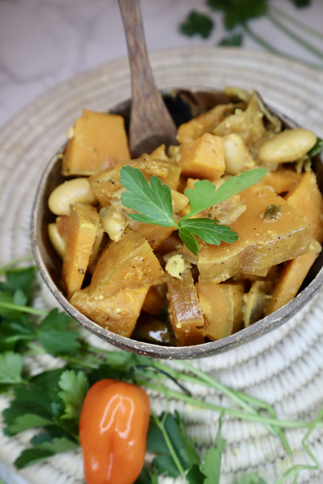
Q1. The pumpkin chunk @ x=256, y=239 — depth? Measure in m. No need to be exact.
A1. Somewhere near 0.23 m.

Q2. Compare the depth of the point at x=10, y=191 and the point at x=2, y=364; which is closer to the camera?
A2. Pretty sure it's the point at x=2, y=364.

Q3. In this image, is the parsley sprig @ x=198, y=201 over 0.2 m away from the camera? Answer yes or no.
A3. Yes

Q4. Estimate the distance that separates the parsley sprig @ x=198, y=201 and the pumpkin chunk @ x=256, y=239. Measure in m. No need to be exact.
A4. About 0.03 m.

